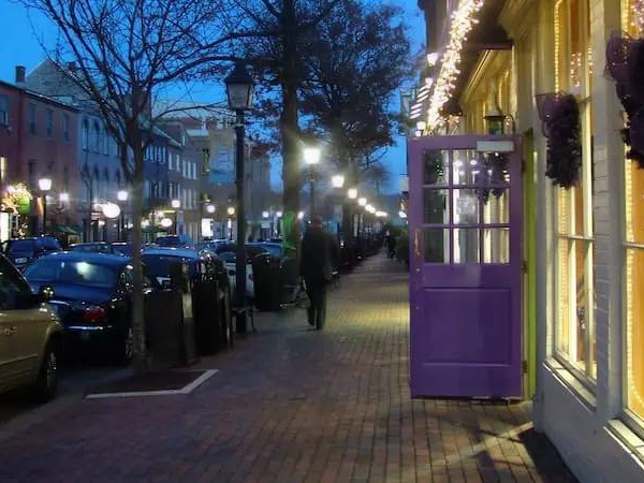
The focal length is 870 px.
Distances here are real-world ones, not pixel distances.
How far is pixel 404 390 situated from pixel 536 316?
2.24 meters

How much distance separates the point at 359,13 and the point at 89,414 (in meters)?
19.1

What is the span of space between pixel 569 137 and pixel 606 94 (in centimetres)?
107

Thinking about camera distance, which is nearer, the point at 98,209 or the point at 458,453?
the point at 458,453

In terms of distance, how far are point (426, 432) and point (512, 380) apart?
1.13 metres

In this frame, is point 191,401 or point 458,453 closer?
point 458,453

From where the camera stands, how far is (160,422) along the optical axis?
7.45 meters

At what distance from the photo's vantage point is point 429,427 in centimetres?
707

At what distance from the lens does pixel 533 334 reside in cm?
749

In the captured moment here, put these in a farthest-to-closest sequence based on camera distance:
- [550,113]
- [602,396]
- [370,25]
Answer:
[370,25] → [550,113] → [602,396]

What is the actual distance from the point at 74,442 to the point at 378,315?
426 inches

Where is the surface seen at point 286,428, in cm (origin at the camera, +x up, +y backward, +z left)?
(-155, -714, 30)

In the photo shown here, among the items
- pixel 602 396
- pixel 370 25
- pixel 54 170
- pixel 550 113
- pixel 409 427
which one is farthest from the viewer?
pixel 54 170

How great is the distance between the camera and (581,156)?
18.5ft

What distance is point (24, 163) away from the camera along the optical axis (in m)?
46.1

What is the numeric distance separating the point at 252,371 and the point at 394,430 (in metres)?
3.55

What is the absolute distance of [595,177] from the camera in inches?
197

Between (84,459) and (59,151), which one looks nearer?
(84,459)

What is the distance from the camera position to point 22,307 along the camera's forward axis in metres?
8.46

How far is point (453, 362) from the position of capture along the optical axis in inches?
304

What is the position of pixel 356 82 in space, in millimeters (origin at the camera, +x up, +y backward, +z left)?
(4526, -24583, -991)

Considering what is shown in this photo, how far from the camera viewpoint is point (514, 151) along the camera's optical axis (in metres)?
7.42

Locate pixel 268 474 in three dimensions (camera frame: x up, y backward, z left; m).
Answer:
(-1.56, -5.76, 0.35)
